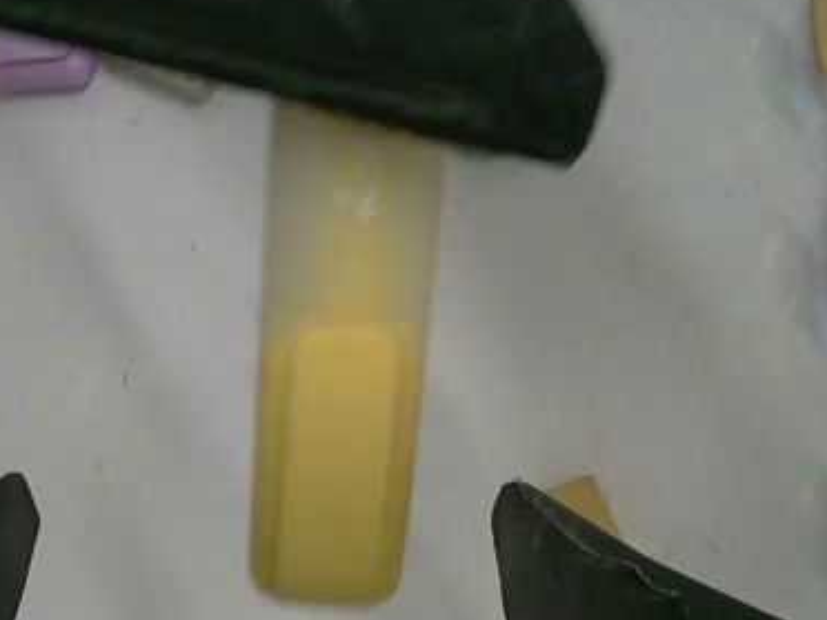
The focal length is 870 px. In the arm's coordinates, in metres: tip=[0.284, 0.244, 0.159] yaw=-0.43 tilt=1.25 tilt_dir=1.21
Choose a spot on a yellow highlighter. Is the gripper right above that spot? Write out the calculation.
Yellow highlighter: at (339, 416)
Where the gripper would land: (365, 608)
Error right in the image ~ 0.018 m, after correcting for the viewing angle (in raw pixels, the point is left of the landing spot)
Error up in the image ~ 0.003 m
Image right, in the arm's axes = (cos(yaw), sin(yaw)) = (cos(-0.43), sin(-0.43)) = (0.909, -0.417)
Image up, in the arm's axes = (-sin(yaw), cos(yaw)) = (0.417, 0.909)
Move = error right * image right + error up * image up = 0.018 * (0.909, -0.417) + 0.003 * (0.417, 0.909) = (0.018, -0.005) m
New position = tip + move = (0.284, 0.244) + (0.018, -0.005) = (0.302, 0.239) m
Distance to move = sqrt(0.018**2 + (-0.005)**2) = 0.019 m
Lined up (within 0.02 m)? 0.019 < 0.02, so yes
